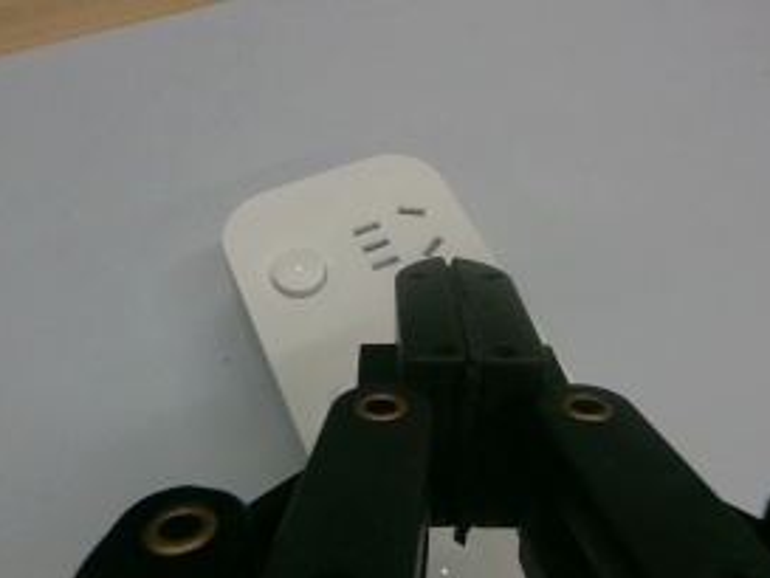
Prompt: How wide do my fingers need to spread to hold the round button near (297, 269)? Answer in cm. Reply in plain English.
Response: Probably around 1.5 centimeters.

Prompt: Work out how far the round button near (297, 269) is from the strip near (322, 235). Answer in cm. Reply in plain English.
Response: Close to 1.5 centimeters.

